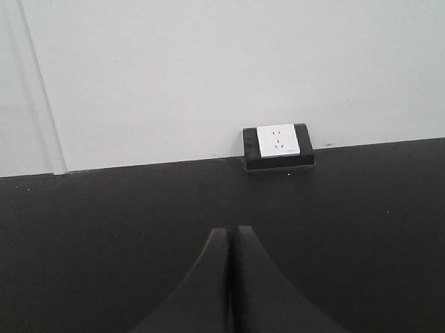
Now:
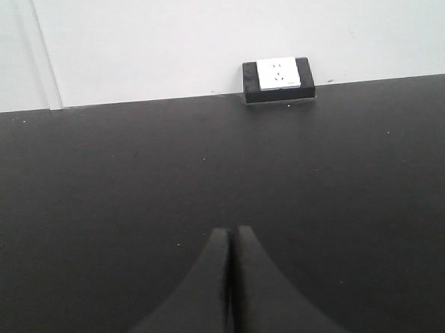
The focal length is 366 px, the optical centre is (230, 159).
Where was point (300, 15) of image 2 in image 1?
[298, 85]
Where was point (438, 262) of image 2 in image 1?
out of view
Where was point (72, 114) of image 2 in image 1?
[76, 180]
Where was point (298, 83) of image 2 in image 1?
[298, 151]
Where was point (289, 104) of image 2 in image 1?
[289, 172]
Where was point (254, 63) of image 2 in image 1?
[254, 129]
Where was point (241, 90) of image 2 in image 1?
[241, 154]
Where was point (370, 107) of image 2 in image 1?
[369, 179]
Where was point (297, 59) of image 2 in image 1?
[296, 125]
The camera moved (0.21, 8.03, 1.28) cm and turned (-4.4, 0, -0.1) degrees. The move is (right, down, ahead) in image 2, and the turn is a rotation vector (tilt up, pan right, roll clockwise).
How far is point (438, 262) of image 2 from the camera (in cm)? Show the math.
In image 1: out of view, so can't triangulate
Estimated depth ≈ 32.1 cm
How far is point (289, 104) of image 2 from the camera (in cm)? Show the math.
In image 1: (289, 172)
Lens distortion: small
With the camera's turn undone = (289, 172) rotated by (4.4, 0, 0.1) degrees = (289, 144)
Disparity in y = 144 − 104 = 40 px
Pixels from centre = 144 − 159 = -15 px
Depth = (focal length × move down − pixels from centre × move ahead) ÷ disparity = (366 × 8.03 − (-15) × 1.28) ÷ 40 = (2938.98 − (-19.2)) ÷ 40 = 2958.18 ÷ 40 = 74.0 cm
